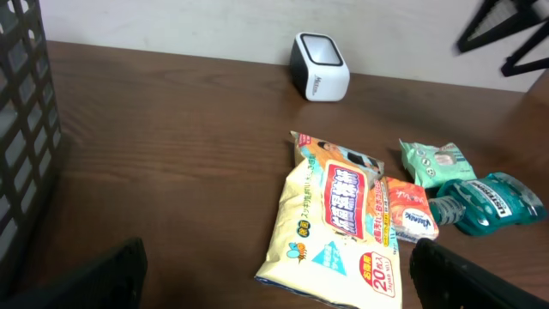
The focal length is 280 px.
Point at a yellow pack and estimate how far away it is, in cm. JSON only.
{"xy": [332, 262], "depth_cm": 23.3}
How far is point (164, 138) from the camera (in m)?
0.351
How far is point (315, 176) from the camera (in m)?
0.299
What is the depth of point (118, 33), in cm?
50.2
